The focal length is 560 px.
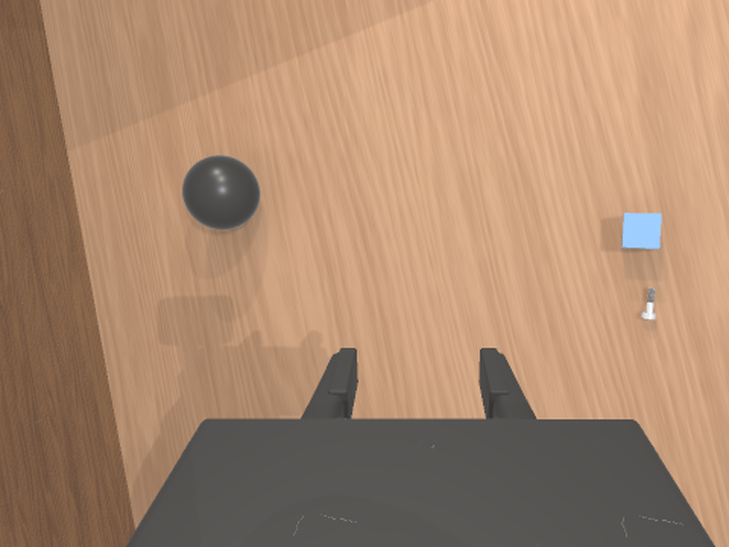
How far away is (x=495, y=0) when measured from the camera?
442 mm

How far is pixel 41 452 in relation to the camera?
5.989 feet

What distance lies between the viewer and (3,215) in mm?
1881

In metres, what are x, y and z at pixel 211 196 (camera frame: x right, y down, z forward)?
(-0.127, -0.065, 0.481)

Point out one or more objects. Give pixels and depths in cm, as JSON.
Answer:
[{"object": "cube", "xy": [641, 231], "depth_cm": 37.7}, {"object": "bolt", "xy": [649, 307], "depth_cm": 39.1}, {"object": "ball", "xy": [220, 192], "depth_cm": 48.1}]

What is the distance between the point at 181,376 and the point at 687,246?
47.5 cm

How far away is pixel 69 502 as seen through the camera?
5.840 ft

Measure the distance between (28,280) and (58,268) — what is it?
0.450 feet

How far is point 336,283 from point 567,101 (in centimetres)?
24.6

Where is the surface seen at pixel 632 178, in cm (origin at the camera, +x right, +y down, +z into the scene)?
(20.1, -7.1, 40.1)

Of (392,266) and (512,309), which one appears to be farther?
(392,266)

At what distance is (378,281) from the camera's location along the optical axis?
48.7 cm

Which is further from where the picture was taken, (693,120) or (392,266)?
(392,266)

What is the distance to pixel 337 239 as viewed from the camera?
50.3 centimetres

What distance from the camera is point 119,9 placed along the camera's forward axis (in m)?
0.60

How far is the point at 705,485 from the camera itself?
1.259 feet

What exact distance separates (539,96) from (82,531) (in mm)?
1892
